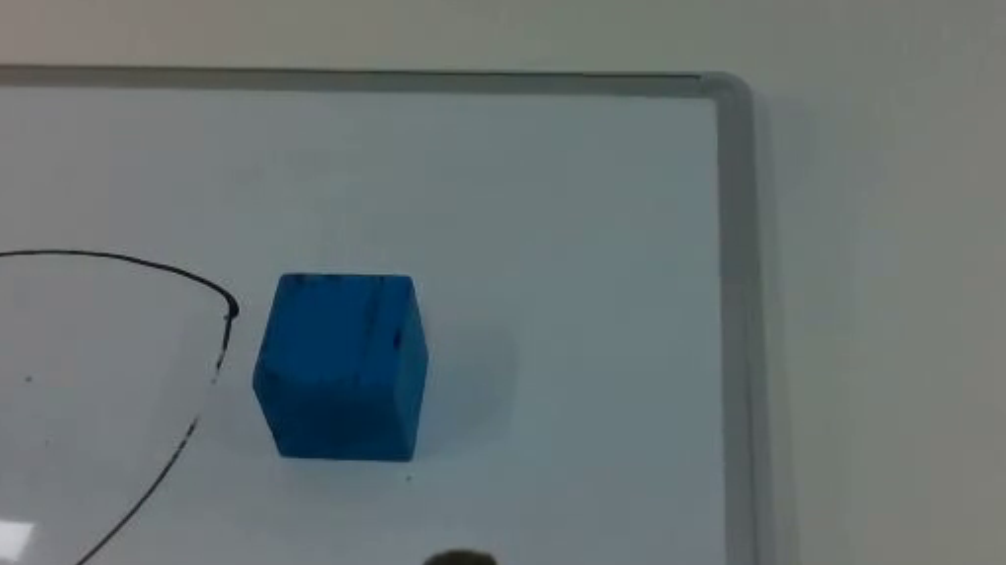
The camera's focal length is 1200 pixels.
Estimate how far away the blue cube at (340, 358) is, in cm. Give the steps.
Actual size ≈ 6.8 cm
Edge pixels: (338, 458), (343, 274)
Size in the image = sqrt((343 - 338)^2 + (458 - 274)^2) = 184 px
Distance = focal length * actual size / size in the image = 1200 * 6.8 / 184 = 44.3 cm
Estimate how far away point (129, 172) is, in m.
0.557
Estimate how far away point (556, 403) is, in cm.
46.0
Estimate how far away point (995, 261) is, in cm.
49.9
